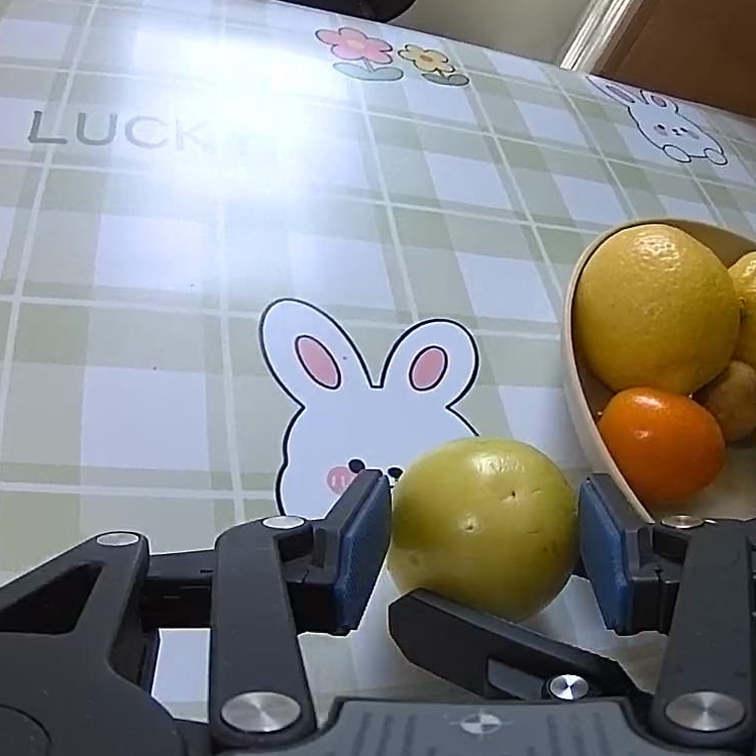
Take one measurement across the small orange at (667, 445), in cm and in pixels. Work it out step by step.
Physical size ≈ 3.8 cm
Edges: (630, 387), (697, 491)
Apparent size = √((697 − 630)² + (491 − 387)²) = 124 px
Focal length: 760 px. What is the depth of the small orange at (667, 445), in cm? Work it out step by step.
Depth = focal length × physical size ÷ apparent size = 760 × 3.8 ÷ 124 = 23.3 cm
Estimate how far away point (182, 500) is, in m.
0.173
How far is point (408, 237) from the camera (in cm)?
27.4
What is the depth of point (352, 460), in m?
0.203
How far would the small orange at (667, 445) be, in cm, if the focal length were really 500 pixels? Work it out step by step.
Depth = focal length × physical size ÷ apparent size = 500 × 3.8 ÷ 124 = 15.3 cm
